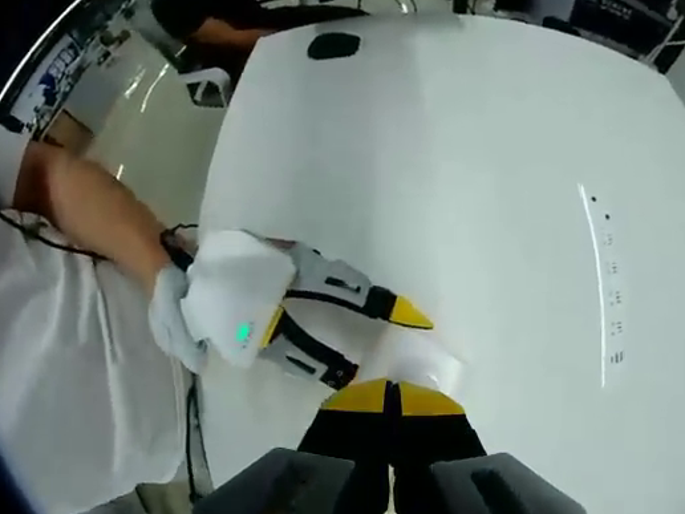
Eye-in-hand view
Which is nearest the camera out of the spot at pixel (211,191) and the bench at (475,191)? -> bench at (475,191)
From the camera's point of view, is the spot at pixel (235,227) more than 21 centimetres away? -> yes
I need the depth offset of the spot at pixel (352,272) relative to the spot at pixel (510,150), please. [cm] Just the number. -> -11.1
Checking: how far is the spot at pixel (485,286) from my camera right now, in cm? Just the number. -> 29.3
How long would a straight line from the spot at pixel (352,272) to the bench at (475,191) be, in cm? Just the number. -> 21.5
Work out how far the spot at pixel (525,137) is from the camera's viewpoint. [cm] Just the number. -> 32.1
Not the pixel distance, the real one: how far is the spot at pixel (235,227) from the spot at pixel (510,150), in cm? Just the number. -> 40.2
